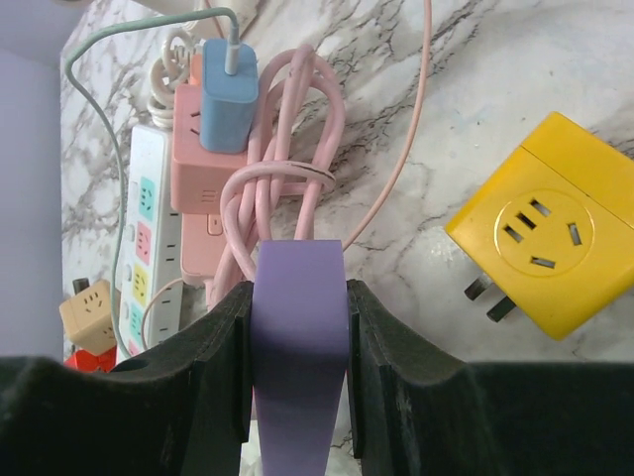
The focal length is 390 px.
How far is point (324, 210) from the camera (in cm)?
28.1
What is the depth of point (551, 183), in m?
0.135
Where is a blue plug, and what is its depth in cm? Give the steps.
Location: (230, 96)
Edge pixels: (202, 95), (257, 97)
Size in pixels = √((257 - 202)² + (97 - 95)²) = 55 px
Real size ≈ 2.7 cm
Distance = focal length · real size / size in pixels = 390 · 2.7 / 55 = 19.1 cm
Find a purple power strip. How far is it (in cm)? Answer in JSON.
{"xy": [300, 344], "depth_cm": 11.6}
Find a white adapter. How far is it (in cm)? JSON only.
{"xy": [151, 247], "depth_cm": 34.0}
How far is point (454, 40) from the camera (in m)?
0.222
